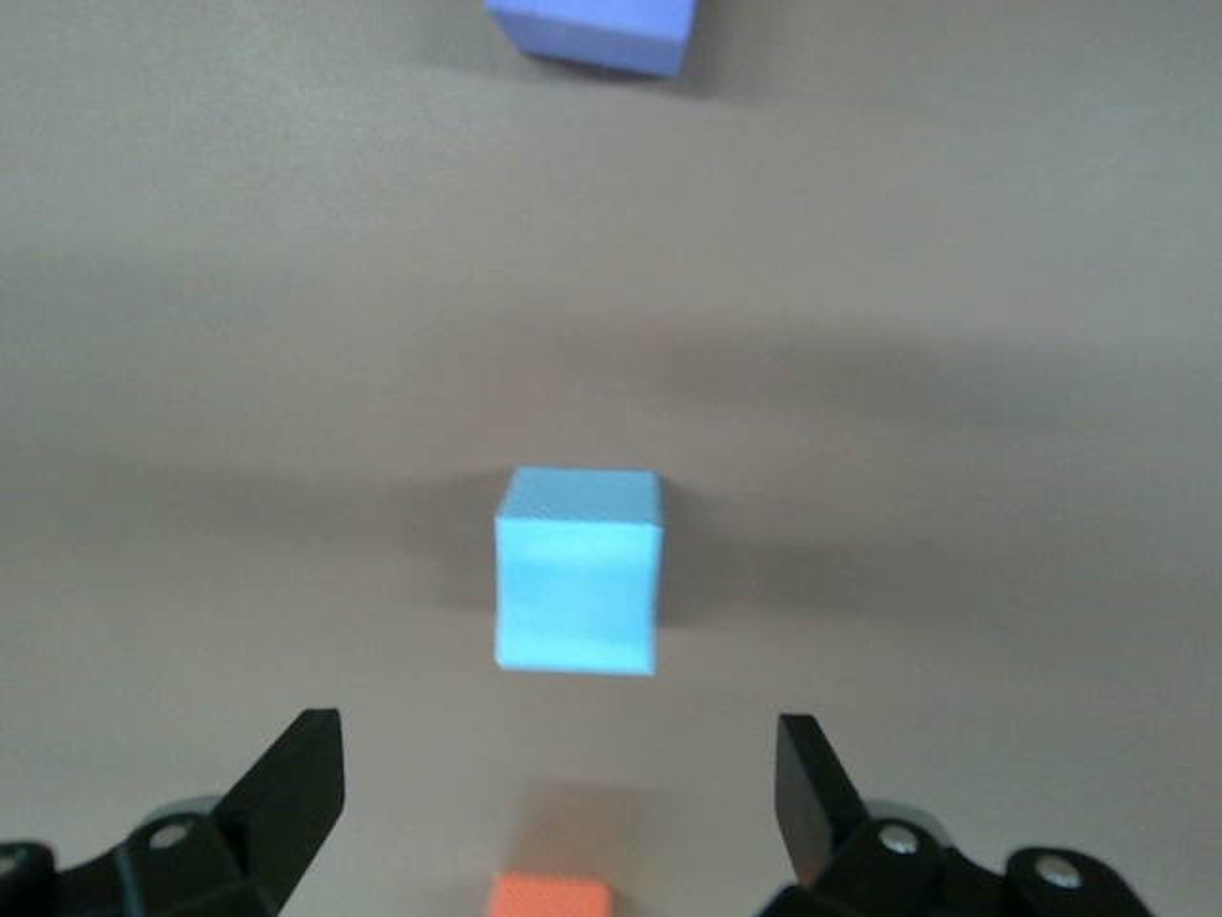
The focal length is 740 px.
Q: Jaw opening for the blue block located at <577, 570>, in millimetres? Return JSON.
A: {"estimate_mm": 59}
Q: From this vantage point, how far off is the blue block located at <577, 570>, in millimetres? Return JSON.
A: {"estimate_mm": 267}
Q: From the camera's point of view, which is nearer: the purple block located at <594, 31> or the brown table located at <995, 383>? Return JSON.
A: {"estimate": "purple block"}
